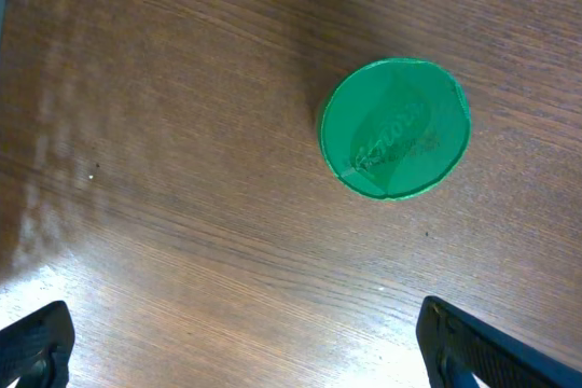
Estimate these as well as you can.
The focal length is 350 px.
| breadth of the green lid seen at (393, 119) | 6 cm |
